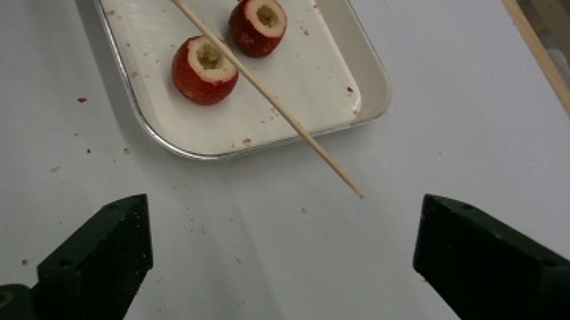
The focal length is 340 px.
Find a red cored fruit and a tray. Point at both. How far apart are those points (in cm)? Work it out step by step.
Red cored fruit: at (204, 74), depth ≈ 15.1 cm
Tray: at (322, 74), depth ≈ 20.8 cm
Difference across the image ≈ 6.7 cm
Depth difference = 20.8 − 15.1 = 5.7 cm
Straight-line distance = √(difference across the image² + depth difference²) = √(6.7² + 5.7²) = 8.8 cm
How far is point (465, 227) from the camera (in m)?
0.077
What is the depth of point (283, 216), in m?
0.169
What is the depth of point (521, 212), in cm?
24.6
